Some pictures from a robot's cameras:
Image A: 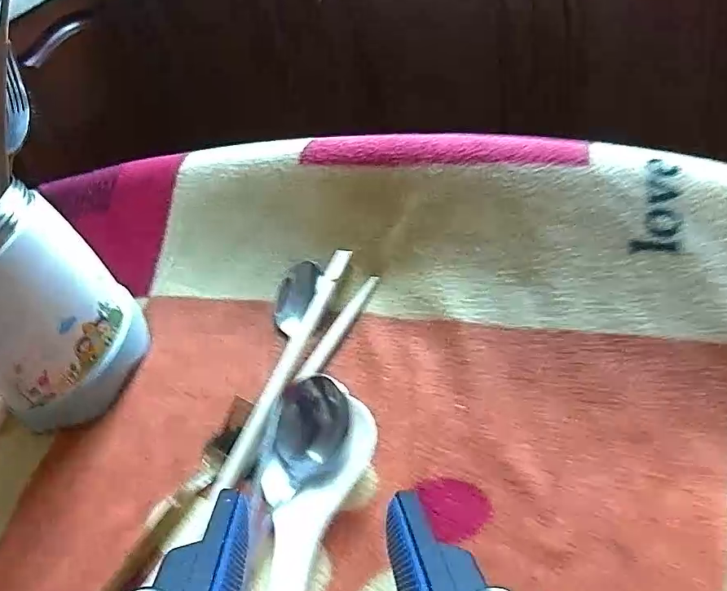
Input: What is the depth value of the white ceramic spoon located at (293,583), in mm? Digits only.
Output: 159
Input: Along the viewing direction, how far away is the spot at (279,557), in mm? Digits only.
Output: 169
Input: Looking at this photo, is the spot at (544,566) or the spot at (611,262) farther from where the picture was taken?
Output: spot at (611,262)
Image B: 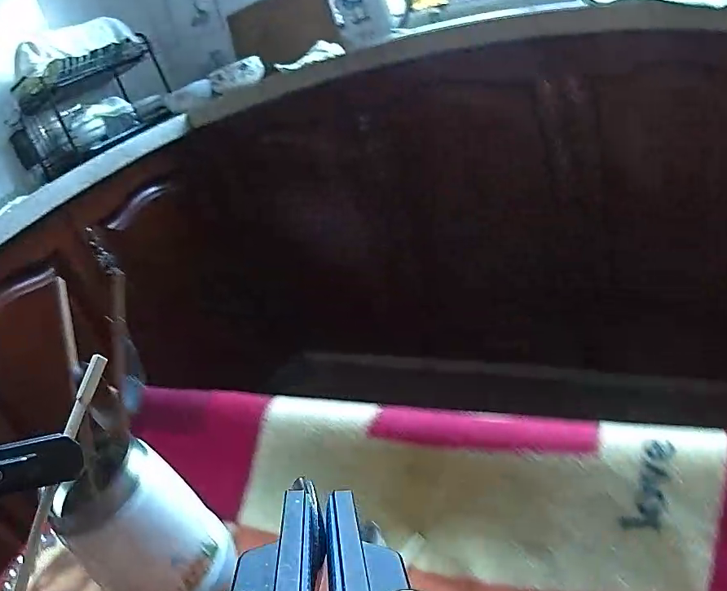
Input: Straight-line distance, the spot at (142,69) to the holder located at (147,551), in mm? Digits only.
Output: 1597
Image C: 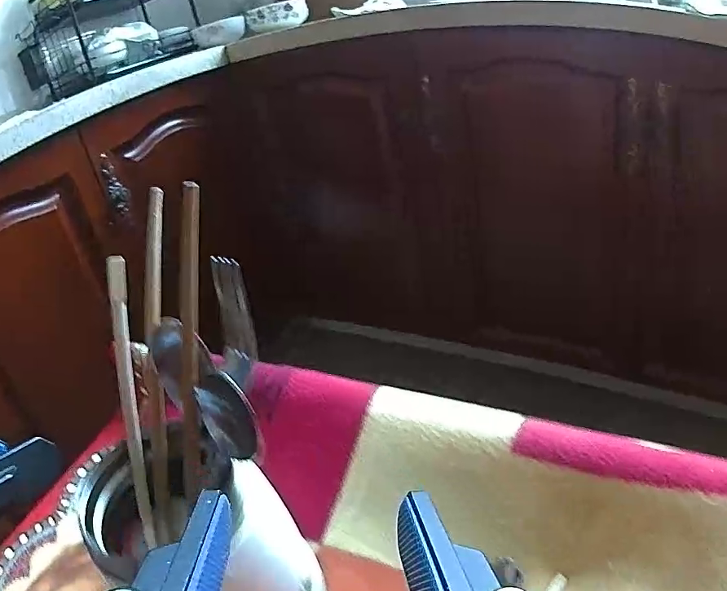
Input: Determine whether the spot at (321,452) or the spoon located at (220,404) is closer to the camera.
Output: spoon located at (220,404)
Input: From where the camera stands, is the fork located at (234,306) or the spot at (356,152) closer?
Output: fork located at (234,306)
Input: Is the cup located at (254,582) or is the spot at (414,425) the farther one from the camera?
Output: spot at (414,425)
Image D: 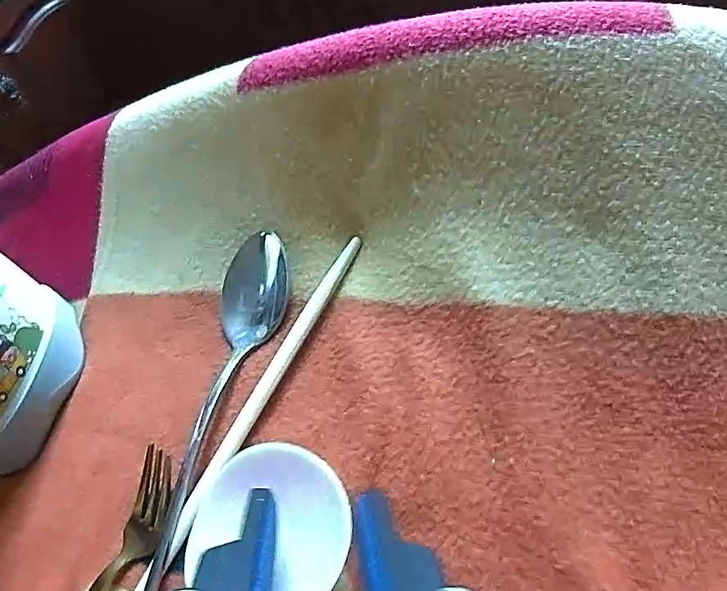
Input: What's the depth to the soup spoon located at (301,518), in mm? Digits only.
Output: 113
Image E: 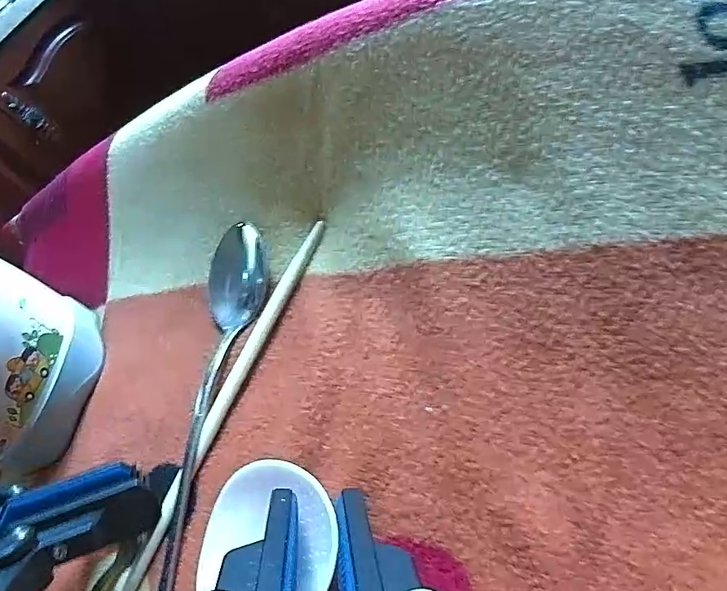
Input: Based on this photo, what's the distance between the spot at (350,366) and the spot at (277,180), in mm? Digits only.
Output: 85
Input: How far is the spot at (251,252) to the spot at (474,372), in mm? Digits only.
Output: 103
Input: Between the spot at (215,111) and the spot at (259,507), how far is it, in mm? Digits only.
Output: 164
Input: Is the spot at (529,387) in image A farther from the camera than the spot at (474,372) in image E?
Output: Yes.
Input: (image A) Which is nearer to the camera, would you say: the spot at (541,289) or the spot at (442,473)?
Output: spot at (442,473)
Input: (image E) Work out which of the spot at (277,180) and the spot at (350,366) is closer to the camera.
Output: spot at (350,366)
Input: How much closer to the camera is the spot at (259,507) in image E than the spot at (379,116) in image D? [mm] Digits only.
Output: 38
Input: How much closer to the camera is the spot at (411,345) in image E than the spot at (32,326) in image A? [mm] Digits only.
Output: 74
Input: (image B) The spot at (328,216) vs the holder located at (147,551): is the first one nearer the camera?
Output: No.
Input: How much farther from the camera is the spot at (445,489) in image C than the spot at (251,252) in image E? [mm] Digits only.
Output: 91
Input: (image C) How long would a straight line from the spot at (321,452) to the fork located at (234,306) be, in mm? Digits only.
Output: 147
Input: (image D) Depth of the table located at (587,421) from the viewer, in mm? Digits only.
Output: 112
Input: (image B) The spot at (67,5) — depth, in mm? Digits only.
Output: 1295
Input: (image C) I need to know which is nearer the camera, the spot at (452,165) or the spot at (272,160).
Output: spot at (452,165)
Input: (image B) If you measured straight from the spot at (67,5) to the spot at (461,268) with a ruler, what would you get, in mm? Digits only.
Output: 1542
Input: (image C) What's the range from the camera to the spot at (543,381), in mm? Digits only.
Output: 1038
